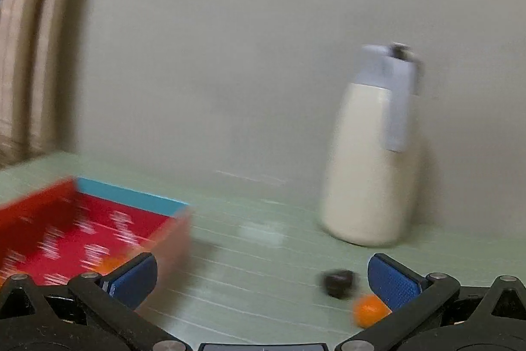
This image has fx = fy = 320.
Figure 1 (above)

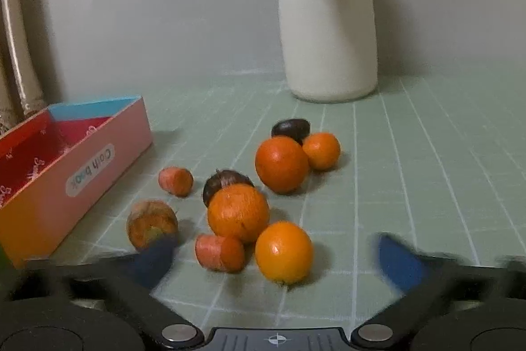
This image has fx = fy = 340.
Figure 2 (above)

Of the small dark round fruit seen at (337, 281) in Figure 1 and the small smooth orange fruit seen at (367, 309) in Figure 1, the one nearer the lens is the small smooth orange fruit.
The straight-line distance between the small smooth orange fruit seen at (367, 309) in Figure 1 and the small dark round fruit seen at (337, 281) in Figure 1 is 2 inches.
